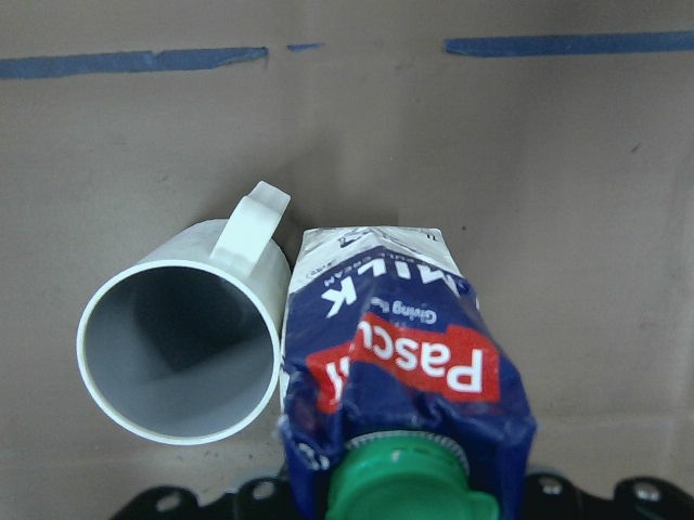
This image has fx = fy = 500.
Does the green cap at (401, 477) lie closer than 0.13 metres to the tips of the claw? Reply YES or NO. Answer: YES
